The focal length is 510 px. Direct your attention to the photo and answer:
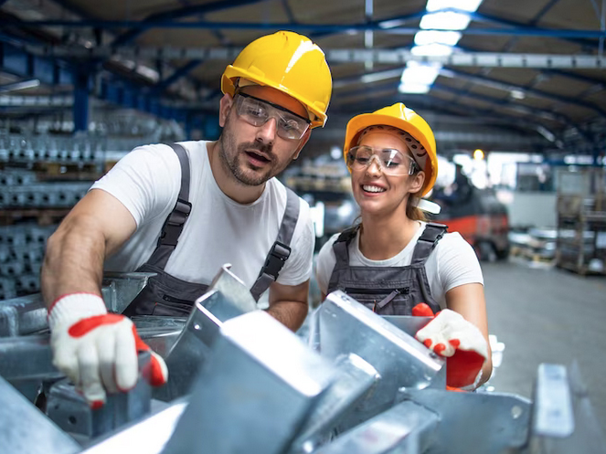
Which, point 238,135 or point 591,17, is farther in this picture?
point 591,17

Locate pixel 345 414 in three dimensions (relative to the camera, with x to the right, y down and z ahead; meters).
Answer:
(0.07, 0.30, 0.82)

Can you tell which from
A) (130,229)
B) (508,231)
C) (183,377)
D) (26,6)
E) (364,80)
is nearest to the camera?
(183,377)

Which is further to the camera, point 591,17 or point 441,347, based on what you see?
point 591,17

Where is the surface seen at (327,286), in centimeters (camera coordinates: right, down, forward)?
(12, 29, 250)

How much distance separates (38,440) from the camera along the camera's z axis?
693 millimetres

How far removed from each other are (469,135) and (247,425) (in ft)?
71.5

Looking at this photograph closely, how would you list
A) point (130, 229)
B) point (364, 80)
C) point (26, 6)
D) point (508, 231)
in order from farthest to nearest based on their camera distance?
point (364, 80) → point (508, 231) → point (26, 6) → point (130, 229)

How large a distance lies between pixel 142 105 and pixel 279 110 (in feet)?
35.6

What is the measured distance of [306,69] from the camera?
2030 millimetres

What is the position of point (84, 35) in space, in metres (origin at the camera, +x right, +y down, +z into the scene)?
(-3.63, -3.19, 8.62)

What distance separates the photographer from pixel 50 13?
8220 millimetres

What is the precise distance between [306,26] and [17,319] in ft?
27.0

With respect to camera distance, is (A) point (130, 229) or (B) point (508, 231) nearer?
(A) point (130, 229)

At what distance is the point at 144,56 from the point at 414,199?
777 centimetres

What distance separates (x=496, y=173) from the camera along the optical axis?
21893 mm

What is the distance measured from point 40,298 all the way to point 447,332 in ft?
3.26

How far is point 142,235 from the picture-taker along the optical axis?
6.67 feet

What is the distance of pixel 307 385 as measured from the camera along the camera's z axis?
0.60 m

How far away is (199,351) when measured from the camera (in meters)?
0.99

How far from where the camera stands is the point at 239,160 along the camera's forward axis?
201cm

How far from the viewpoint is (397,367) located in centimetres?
96

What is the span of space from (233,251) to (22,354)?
1204mm
